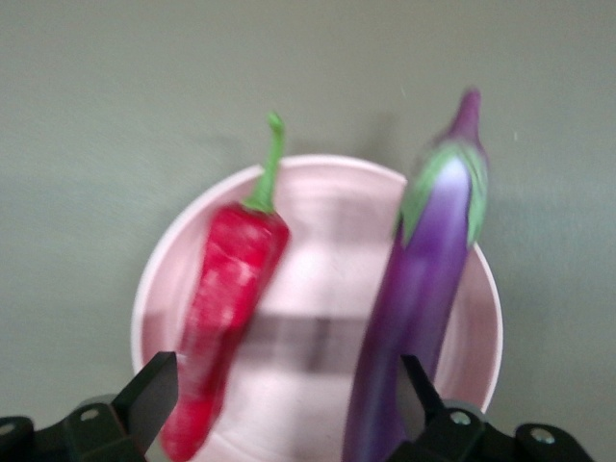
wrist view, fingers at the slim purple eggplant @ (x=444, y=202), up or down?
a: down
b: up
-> b
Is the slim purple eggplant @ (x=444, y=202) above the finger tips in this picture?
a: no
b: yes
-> b
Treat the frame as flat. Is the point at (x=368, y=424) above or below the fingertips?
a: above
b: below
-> b
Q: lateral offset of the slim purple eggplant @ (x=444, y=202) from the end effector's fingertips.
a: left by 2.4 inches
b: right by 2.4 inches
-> b
